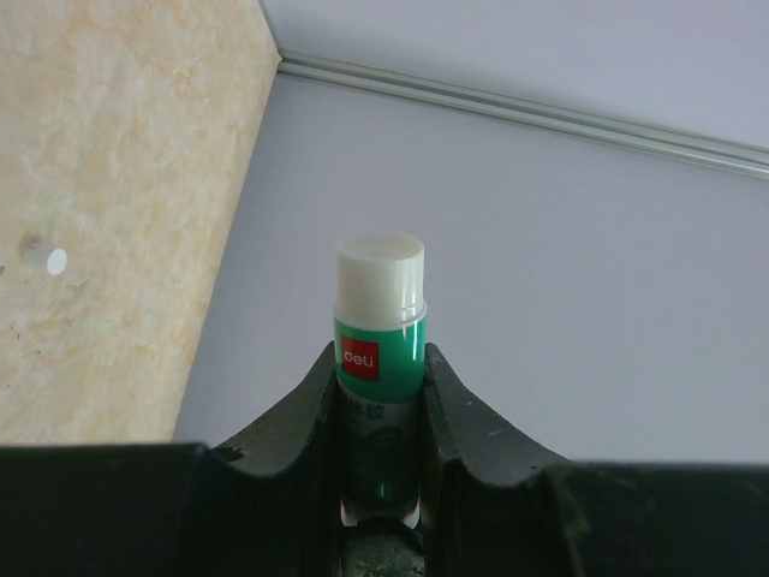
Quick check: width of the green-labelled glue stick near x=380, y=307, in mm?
18 mm
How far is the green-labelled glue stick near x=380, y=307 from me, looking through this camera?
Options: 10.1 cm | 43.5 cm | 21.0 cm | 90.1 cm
10.1 cm
